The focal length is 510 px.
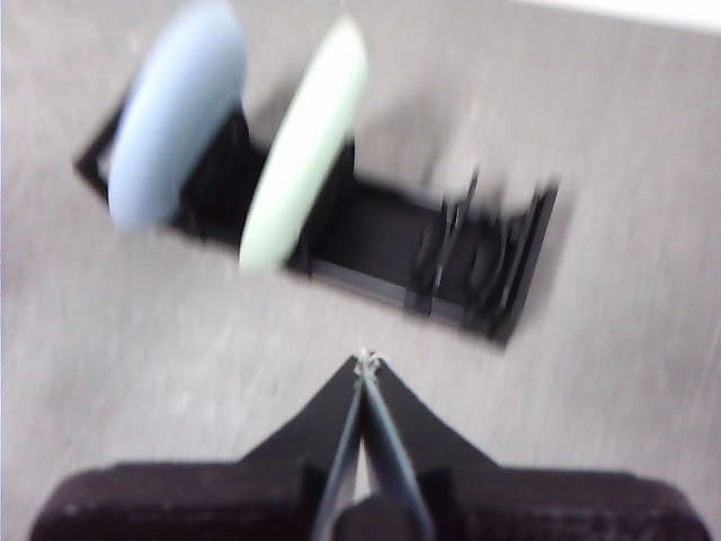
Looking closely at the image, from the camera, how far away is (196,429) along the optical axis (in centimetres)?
41.7

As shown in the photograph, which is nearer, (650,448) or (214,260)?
(650,448)

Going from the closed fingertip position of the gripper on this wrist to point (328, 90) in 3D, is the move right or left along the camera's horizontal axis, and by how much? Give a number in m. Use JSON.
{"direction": "left", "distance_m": 0.025}

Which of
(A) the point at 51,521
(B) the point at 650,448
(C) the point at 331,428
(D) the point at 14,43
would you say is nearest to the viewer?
(A) the point at 51,521

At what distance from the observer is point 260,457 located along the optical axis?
8.1cm

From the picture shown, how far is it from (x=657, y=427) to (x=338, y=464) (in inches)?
15.44

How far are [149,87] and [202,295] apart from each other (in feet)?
0.67

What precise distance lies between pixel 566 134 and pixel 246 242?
361 millimetres

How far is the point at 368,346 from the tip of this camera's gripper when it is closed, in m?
0.31

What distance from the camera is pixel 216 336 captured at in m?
0.45

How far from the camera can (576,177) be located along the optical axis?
0.50 meters

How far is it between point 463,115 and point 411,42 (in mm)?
126

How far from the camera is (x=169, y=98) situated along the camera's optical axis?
340 millimetres

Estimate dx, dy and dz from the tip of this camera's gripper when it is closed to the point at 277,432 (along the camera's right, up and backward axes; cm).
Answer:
(-1.6, -0.3, 4.5)

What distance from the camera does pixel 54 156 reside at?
1.839ft

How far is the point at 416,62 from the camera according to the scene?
585 millimetres

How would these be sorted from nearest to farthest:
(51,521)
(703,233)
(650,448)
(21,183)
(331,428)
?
(51,521) → (331,428) → (650,448) → (703,233) → (21,183)

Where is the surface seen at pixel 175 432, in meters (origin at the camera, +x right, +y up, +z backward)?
(-0.159, -0.134, -0.418)

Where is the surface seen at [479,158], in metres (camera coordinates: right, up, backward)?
(0.113, 0.114, -0.521)

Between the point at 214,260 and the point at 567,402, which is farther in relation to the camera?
the point at 214,260

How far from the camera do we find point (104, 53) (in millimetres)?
628

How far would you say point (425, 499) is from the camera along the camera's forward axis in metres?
0.07

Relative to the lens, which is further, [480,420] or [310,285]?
[310,285]

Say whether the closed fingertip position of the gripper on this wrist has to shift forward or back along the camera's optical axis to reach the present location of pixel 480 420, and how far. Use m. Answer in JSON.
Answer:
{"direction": "forward", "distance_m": 0.272}

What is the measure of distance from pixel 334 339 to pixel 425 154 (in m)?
0.22

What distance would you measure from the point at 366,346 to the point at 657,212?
0.30 m

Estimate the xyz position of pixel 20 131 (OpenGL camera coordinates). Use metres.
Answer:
(-0.398, 0.157, -0.580)
